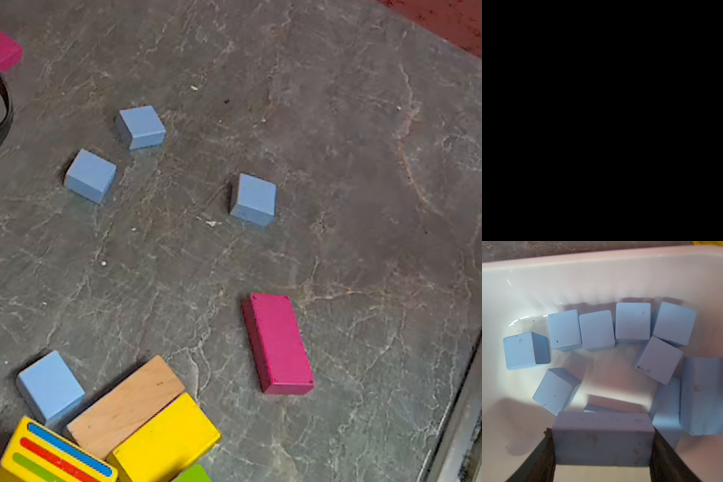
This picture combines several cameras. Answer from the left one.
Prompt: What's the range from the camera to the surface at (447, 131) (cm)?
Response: 66.6 cm

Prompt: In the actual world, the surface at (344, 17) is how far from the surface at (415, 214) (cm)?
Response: 23.9 cm

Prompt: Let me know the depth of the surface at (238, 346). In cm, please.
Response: 45.1 cm

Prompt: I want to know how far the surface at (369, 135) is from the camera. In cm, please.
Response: 62.5 cm

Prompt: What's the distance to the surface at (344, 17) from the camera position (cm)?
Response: 71.9 cm

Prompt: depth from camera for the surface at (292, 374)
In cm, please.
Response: 43.9 cm

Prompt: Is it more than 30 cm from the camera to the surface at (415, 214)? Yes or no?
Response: yes

